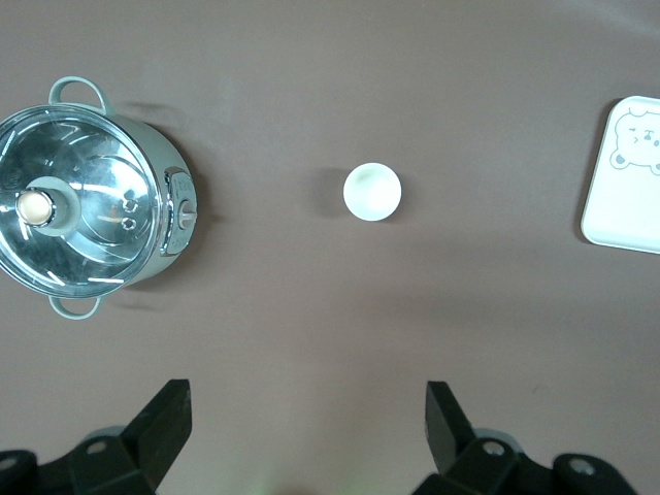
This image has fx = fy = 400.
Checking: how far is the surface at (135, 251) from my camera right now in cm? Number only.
52.9
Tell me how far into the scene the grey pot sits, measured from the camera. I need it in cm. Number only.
52.8
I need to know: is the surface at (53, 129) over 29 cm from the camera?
yes
